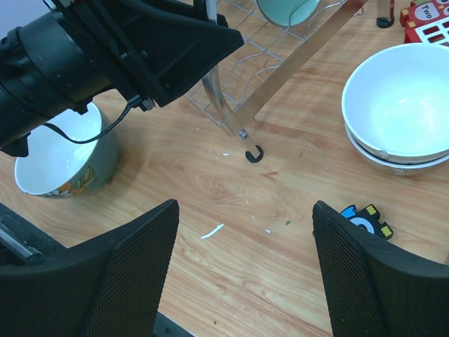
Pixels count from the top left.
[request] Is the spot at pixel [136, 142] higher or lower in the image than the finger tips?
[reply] higher
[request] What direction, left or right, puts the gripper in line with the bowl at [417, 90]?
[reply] right
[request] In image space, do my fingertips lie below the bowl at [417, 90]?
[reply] yes
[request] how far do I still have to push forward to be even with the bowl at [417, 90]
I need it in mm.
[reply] 163
